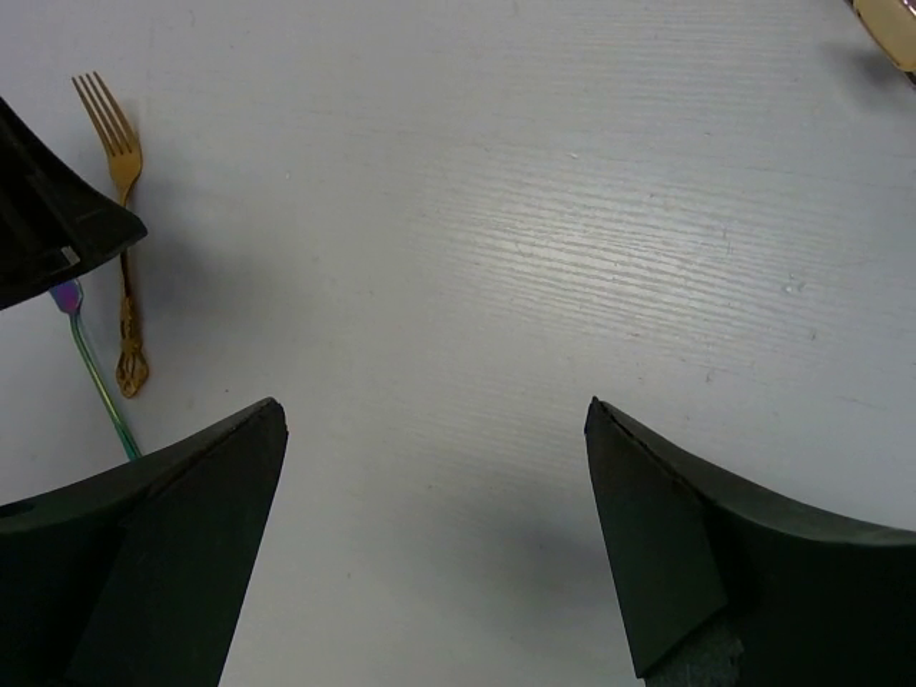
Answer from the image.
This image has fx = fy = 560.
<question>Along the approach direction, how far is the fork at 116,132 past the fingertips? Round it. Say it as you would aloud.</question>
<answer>Twenty-six centimetres</answer>
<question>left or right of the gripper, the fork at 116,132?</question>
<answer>Left</answer>
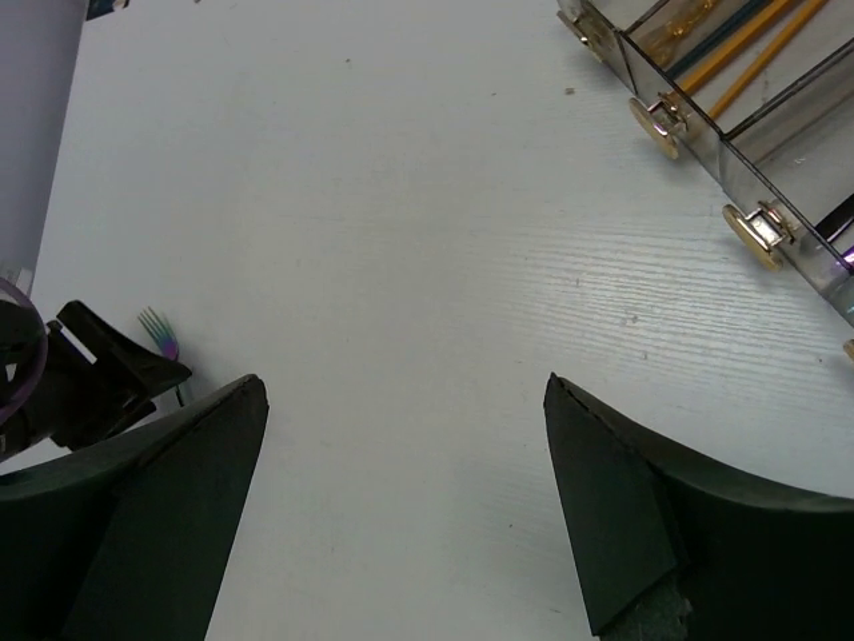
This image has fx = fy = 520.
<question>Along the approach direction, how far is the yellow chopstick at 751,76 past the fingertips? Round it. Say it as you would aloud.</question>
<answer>Twenty-one centimetres</answer>
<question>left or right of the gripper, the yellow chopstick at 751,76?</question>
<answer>Right</answer>
